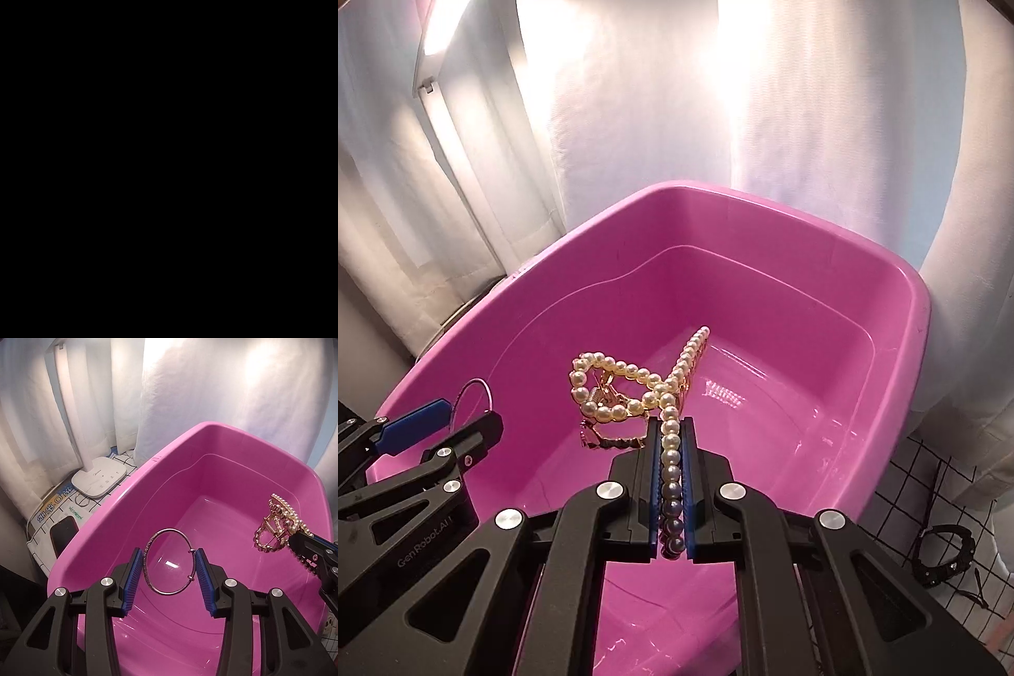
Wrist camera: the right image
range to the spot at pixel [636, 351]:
34.7 cm
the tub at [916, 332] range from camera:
13.8 cm
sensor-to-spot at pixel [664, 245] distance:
30.1 cm
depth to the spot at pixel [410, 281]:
41.5 cm
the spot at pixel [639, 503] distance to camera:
7.4 cm
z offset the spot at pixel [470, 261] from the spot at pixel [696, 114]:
18.9 cm
